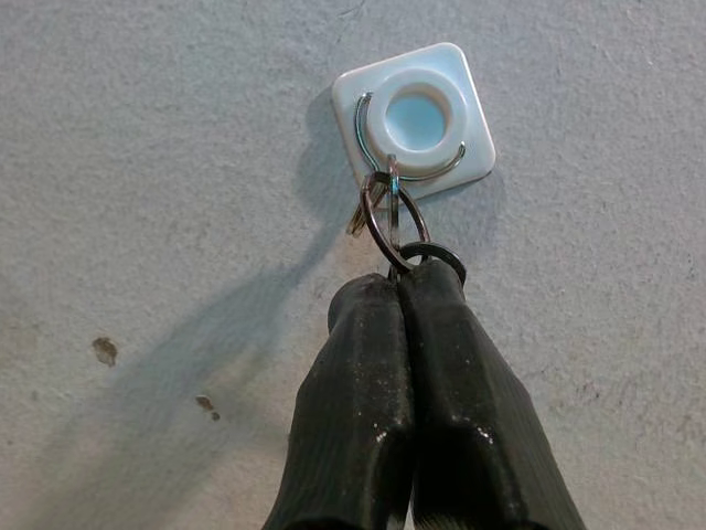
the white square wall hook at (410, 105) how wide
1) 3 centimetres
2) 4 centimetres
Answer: 2) 4 centimetres
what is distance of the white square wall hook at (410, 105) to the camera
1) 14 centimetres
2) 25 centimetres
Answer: 1) 14 centimetres
